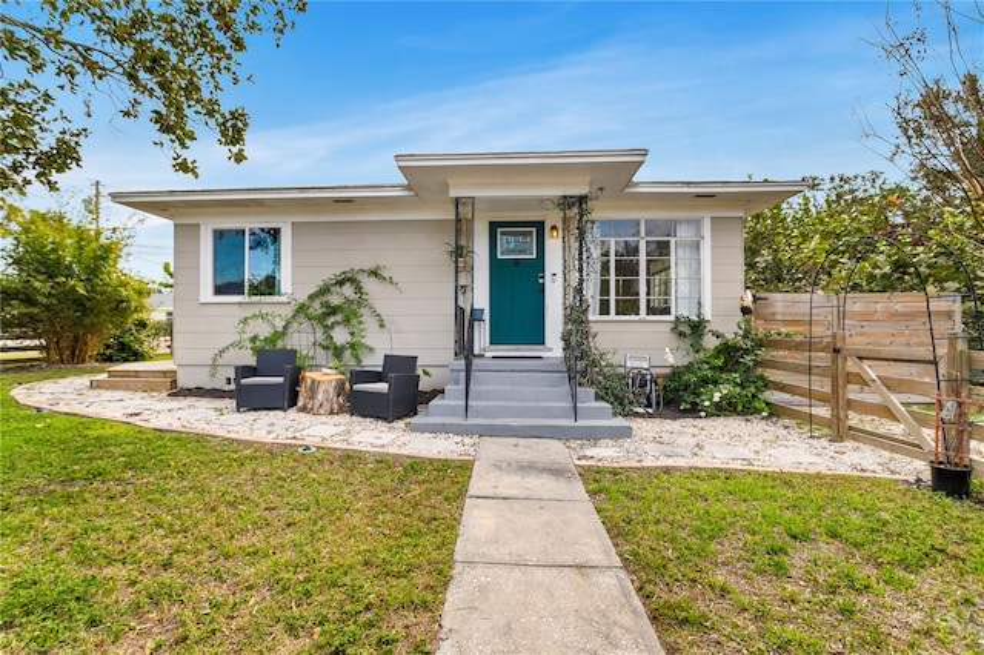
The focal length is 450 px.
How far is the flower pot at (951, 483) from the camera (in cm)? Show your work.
Edges: (931, 481), (971, 481)
True span ≈ 29.8 cm
Apparent span = 971 − 931 = 40 px
Depth = focal length × true span / apparent span = 450 × 29.8 / 40 = 335.2 cm
